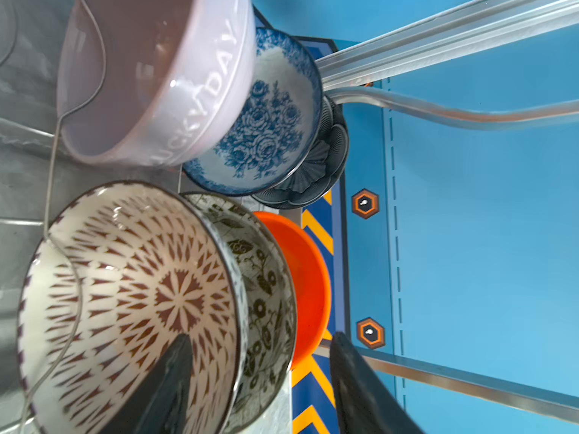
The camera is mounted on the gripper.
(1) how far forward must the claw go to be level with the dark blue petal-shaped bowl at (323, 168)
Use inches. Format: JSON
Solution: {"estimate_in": 7.8}
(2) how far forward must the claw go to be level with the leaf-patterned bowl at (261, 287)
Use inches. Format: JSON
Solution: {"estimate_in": 2.6}
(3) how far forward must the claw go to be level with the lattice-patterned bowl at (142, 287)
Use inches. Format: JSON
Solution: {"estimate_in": 1.9}
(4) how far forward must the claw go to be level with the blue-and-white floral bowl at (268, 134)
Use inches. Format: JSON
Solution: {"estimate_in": 6.6}
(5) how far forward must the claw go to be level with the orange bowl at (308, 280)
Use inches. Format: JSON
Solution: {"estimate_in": 3.5}
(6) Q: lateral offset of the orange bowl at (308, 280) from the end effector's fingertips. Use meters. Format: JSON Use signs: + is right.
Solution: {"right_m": 0.034}
